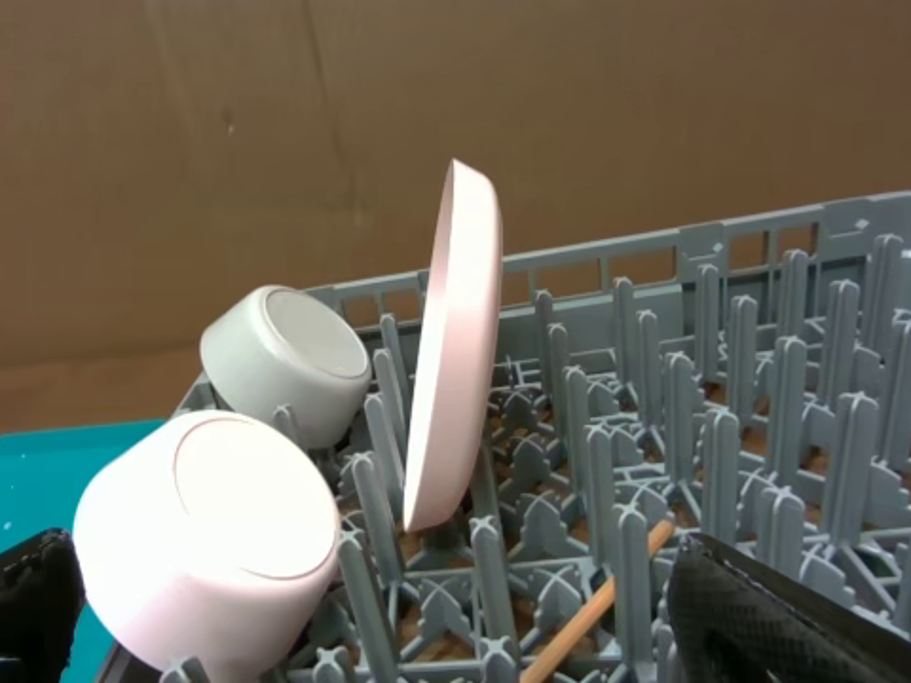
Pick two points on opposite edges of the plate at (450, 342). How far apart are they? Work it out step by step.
Real span ≈ 14.9 cm
Edges: (434, 525), (480, 174)
Apparent span = sqrt((480 - 434)^2 + (525 - 174)^2) = 354 px
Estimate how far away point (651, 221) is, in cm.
55.9
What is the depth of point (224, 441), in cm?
27.9
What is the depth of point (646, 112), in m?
0.519
